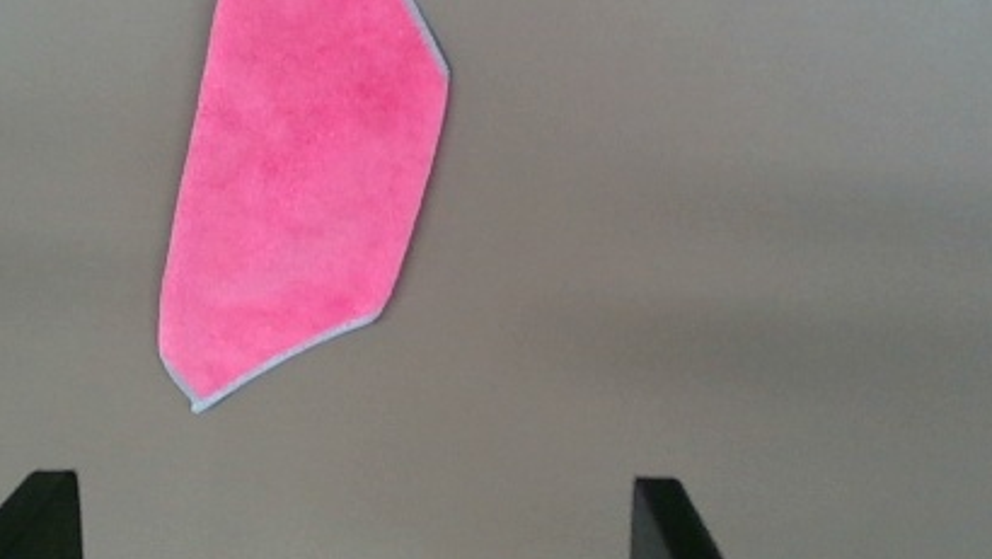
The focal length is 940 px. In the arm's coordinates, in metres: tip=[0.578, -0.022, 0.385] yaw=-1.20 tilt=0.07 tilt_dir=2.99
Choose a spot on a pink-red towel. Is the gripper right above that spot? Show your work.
Pink-red towel: pixel (320, 105)
Where the gripper would land: (424, 143)
Error right in the picture ~ -0.060 m
Error up in the picture ~ 0.023 m
Picture right, in the arm's axes = (cos(yaw), sin(yaw)) = (cos(-1.20), sin(-1.20)) = (0.362, -0.932)
Picture up, in the arm's axes = (-sin(yaw), cos(yaw)) = (0.932, 0.362)
Move = error right * picture right + error up * picture up = -0.060 * (0.362, -0.932) + 0.023 * (0.932, 0.362) = (0.000, 0.064) m
Target = tip + move = (0.578, -0.022) + (0.000, 0.064) = (0.578, 0.042) m
Length of the move = sqrt(0.000**2 + 0.064**2) = 0.064 m
Lined up (within 0.02 m)? 0.064 >= 0.02, so no
